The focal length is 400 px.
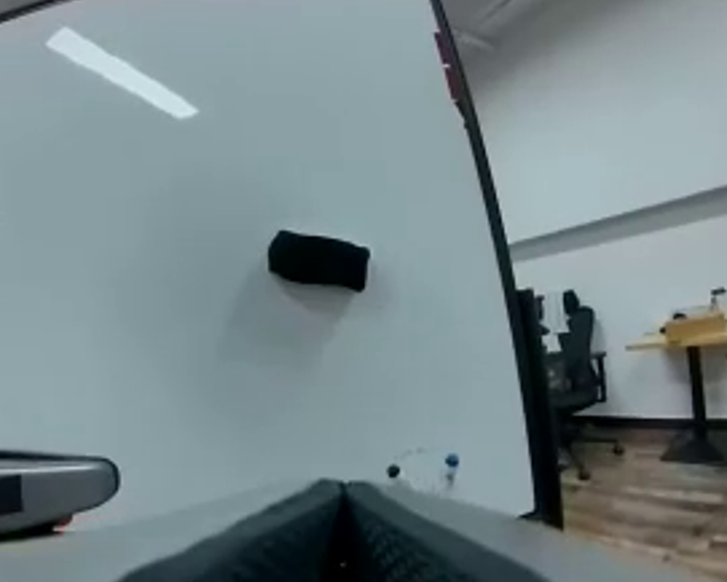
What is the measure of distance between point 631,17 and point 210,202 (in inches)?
119.84

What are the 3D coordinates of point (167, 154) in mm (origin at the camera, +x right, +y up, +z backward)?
(-258, 181, -485)

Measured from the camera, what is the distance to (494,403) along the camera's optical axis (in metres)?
0.538

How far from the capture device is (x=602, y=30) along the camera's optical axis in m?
2.265

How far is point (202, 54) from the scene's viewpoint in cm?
50.4

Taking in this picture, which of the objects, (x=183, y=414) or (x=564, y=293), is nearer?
(x=183, y=414)

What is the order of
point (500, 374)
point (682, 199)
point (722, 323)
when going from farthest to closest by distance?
point (682, 199) → point (722, 323) → point (500, 374)

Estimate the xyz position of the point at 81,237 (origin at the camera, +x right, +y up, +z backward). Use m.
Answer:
(-0.364, 0.069, -0.455)

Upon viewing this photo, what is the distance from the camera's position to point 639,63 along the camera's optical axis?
212.9cm

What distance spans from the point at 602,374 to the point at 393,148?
266.9 centimetres

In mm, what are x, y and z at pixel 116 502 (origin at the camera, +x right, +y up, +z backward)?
(-311, -272, -432)

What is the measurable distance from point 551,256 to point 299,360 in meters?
2.897

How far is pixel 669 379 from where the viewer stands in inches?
90.53

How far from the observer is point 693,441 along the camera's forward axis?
2049 millimetres

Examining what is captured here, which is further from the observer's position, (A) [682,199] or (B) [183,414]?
(A) [682,199]

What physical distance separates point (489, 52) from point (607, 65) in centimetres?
104.3

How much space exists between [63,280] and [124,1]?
44.2 cm

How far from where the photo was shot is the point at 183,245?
480mm

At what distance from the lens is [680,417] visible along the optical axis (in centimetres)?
224.9

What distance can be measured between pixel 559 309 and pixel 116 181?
3.003m

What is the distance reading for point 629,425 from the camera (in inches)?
99.84

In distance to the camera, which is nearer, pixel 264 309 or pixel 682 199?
pixel 264 309

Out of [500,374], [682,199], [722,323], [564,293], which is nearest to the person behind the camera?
[500,374]
